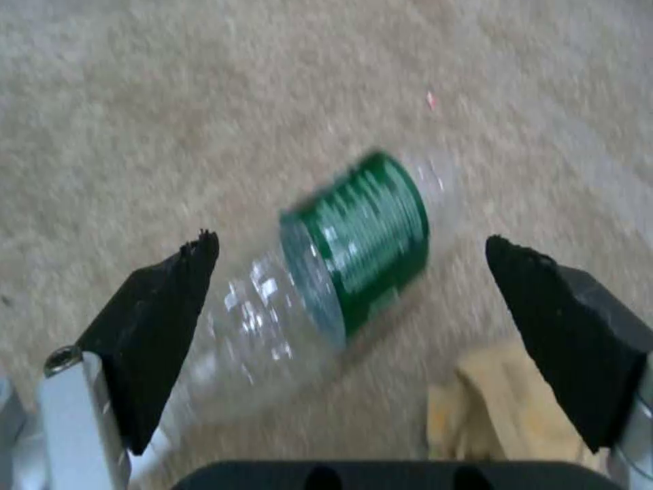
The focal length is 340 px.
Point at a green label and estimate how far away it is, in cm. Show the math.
Location: (366, 223)
Endpoints: (326, 269), (421, 201)
Size in pixels = sqrt((421 - 326)^2 + (269 - 201)^2) = 117 px
True size ≈ 5.4 cm
Depth = focal length * true size / size in pixels = 340 * 5.4 / 117 = 15.7 cm
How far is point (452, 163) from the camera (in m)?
0.255
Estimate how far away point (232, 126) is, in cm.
25.2
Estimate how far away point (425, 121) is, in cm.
27.3
